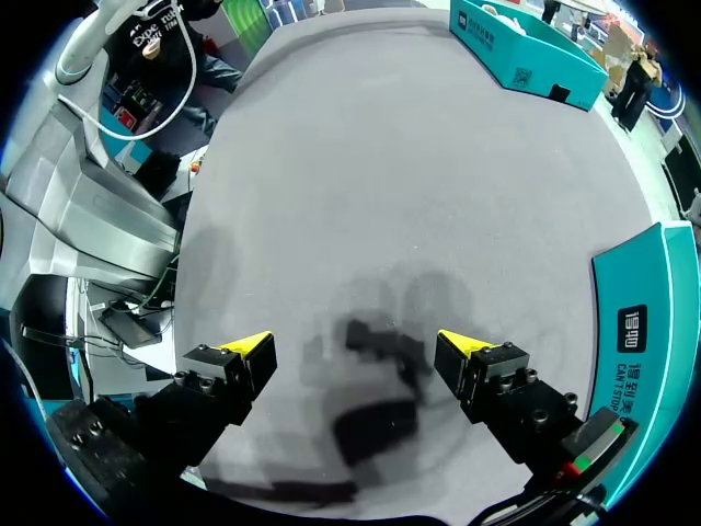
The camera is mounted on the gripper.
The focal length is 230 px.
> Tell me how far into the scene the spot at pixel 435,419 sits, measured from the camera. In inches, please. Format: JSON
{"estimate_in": 7.4}
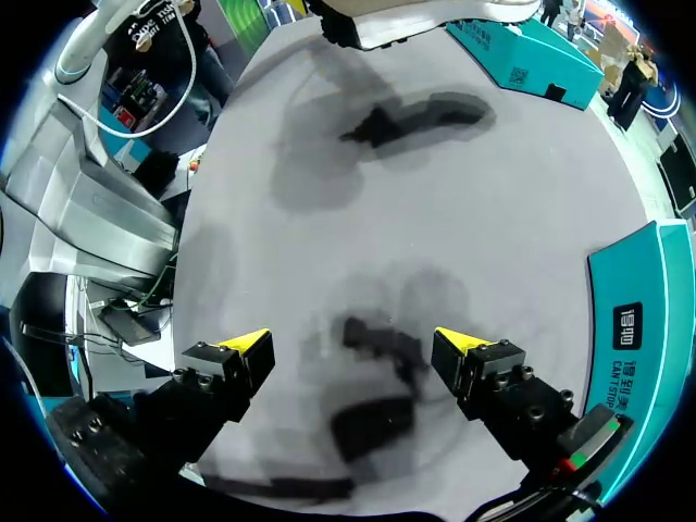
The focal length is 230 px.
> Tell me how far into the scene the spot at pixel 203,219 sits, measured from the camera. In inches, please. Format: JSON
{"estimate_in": 12.2}
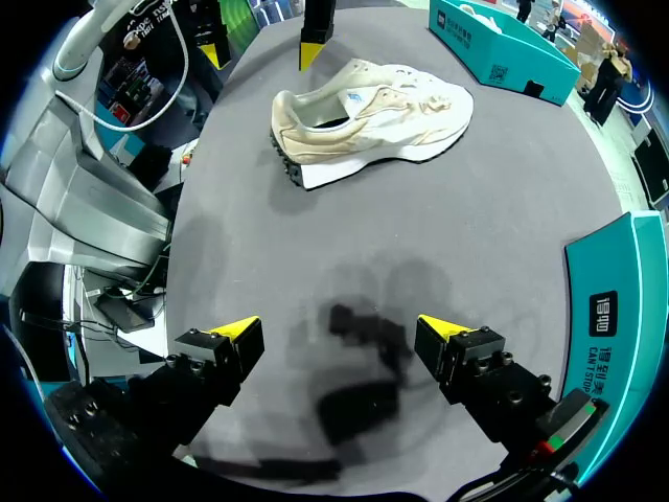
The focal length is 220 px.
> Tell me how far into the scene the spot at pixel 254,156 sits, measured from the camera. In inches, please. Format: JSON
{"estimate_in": 12.6}
